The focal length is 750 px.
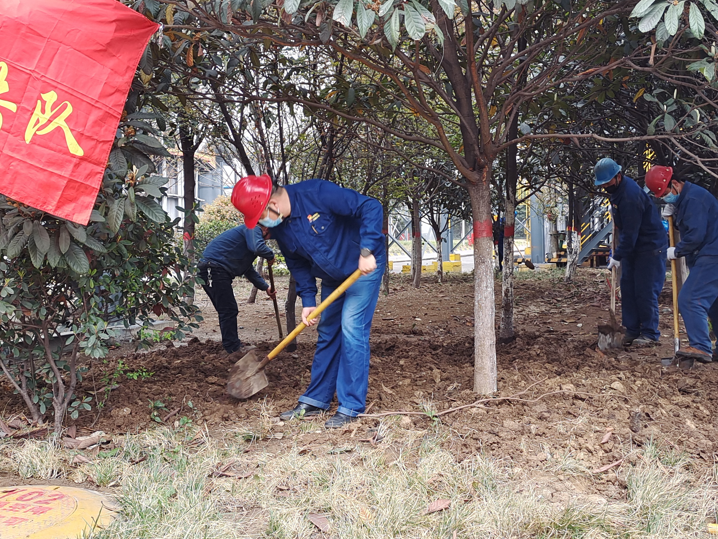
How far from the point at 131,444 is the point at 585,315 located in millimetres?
6556

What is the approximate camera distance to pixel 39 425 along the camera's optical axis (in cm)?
441

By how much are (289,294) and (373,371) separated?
1.33 m

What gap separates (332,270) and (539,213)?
15702mm

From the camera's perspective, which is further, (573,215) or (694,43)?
(573,215)

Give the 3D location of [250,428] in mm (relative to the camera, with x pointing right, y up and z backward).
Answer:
(-623, -908, -4389)

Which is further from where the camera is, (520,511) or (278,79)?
(278,79)

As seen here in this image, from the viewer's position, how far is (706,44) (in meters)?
3.87

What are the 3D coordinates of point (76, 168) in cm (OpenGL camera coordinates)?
(-136, 49, -364)

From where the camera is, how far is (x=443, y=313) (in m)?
9.47

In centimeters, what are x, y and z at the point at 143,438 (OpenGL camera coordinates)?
(-116, -91, -415)

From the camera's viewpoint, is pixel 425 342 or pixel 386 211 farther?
pixel 386 211

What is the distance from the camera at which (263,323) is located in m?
8.82

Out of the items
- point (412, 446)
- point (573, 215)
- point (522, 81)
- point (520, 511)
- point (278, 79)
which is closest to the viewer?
point (520, 511)

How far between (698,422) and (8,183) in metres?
3.80

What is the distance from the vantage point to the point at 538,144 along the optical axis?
8620 mm

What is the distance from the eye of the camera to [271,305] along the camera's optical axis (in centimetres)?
1038

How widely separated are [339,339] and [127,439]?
139 cm

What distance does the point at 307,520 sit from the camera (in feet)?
10.1

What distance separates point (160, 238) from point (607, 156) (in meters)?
5.31

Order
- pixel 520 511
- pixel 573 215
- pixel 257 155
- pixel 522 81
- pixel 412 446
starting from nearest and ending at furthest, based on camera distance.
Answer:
1. pixel 520 511
2. pixel 412 446
3. pixel 522 81
4. pixel 257 155
5. pixel 573 215

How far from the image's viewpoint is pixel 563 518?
2.93 meters

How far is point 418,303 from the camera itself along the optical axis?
10623 mm
